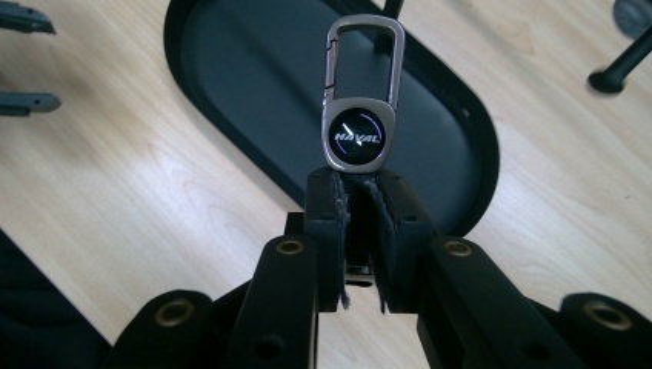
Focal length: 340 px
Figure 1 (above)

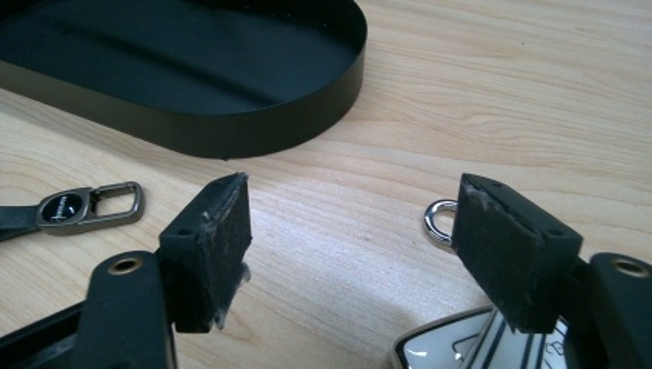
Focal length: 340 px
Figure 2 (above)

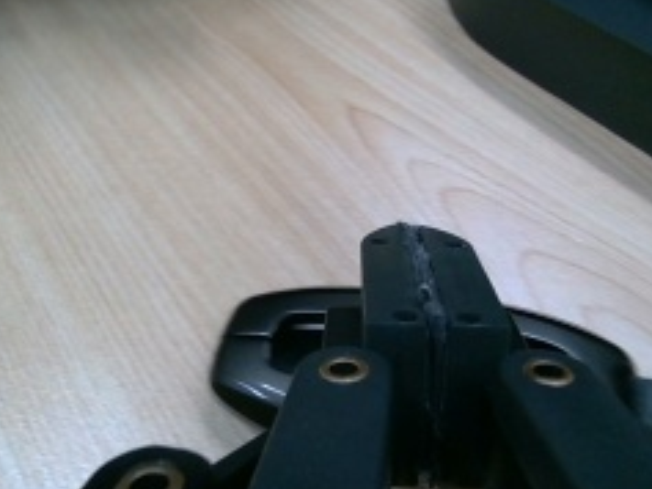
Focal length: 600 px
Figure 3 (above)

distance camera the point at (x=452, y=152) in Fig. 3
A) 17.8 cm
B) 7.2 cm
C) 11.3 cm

A) 17.8 cm

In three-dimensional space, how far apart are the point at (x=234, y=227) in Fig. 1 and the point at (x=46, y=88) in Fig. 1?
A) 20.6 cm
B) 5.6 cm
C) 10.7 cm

A) 20.6 cm

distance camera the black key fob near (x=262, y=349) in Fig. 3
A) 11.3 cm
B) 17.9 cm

A) 11.3 cm

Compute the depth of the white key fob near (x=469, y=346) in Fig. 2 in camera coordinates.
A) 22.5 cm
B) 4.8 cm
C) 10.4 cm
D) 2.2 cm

C) 10.4 cm

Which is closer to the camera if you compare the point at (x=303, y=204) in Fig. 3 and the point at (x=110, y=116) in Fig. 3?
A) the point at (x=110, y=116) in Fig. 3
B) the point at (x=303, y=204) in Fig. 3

B) the point at (x=303, y=204) in Fig. 3

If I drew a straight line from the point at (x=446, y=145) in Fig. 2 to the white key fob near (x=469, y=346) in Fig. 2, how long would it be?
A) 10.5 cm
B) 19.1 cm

A) 10.5 cm

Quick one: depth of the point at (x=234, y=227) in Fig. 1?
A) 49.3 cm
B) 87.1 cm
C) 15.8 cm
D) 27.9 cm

D) 27.9 cm

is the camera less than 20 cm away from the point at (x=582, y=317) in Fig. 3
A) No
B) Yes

B) Yes

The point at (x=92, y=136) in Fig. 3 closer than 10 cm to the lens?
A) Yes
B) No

B) No

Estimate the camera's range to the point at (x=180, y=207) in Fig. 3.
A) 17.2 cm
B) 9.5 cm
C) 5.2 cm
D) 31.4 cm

A) 17.2 cm

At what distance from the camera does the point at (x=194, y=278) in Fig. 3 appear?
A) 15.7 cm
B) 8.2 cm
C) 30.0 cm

A) 15.7 cm

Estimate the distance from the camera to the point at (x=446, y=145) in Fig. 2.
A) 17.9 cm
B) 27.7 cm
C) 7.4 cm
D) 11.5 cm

A) 17.9 cm

